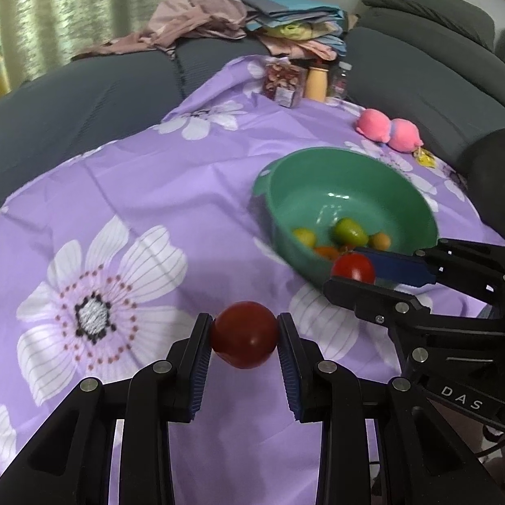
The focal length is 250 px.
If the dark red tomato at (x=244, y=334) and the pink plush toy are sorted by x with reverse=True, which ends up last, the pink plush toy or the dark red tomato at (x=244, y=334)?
The dark red tomato
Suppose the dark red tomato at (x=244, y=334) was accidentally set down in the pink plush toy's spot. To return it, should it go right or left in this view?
Left
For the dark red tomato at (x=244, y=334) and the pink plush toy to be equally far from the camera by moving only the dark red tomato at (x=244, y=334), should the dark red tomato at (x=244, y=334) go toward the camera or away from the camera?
Away from the camera
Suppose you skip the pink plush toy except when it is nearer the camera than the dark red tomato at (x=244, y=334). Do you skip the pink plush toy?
Yes
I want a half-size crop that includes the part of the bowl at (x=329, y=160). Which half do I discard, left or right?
Left
